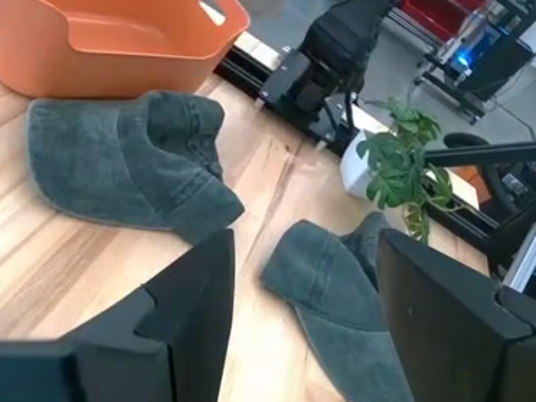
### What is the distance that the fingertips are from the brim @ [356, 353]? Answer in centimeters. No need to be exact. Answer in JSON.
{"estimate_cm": 34}

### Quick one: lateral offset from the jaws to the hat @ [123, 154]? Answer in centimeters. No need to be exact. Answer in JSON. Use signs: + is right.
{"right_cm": -14}

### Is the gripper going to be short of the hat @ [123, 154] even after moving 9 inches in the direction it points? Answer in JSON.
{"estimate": true}

